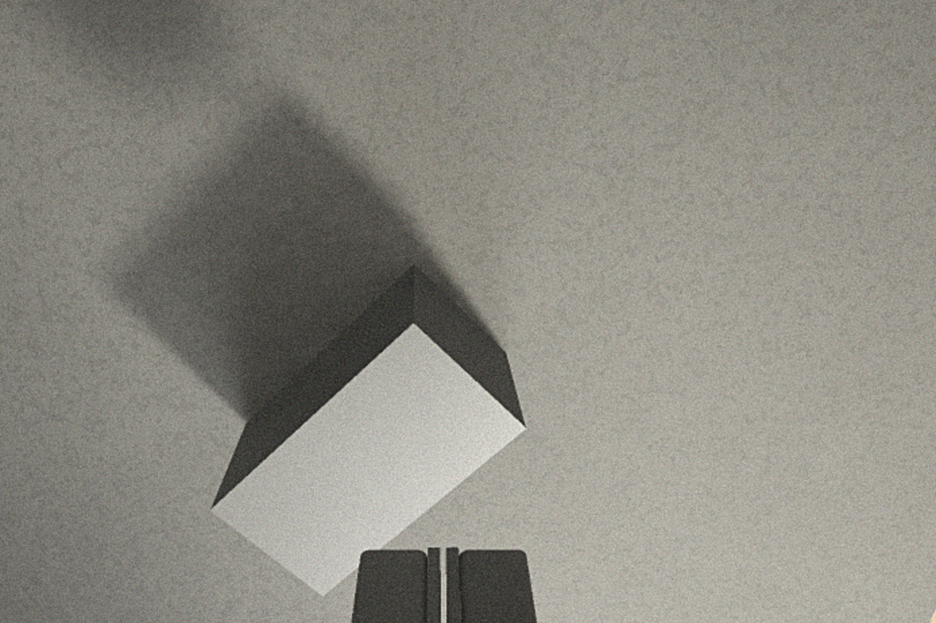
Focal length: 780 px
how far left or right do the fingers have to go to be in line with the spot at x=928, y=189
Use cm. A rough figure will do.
right 12 cm
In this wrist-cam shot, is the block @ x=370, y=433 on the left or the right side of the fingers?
left
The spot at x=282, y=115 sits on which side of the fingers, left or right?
left
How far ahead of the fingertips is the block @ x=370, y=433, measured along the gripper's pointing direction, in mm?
38 mm
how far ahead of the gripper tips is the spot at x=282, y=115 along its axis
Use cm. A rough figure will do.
8 cm
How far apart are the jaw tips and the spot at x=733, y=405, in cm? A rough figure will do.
12 cm
